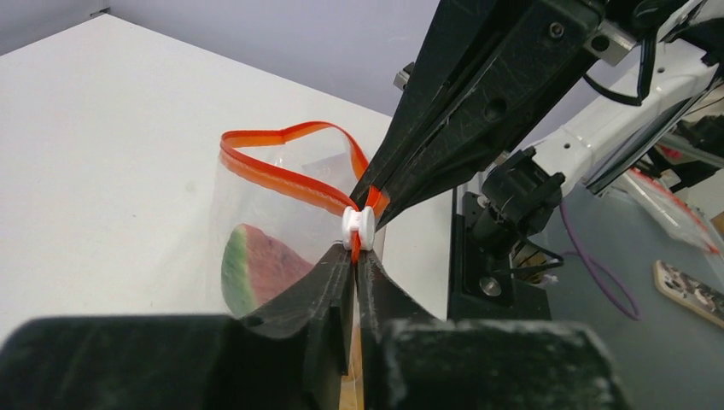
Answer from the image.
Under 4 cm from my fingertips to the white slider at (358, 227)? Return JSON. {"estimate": true}
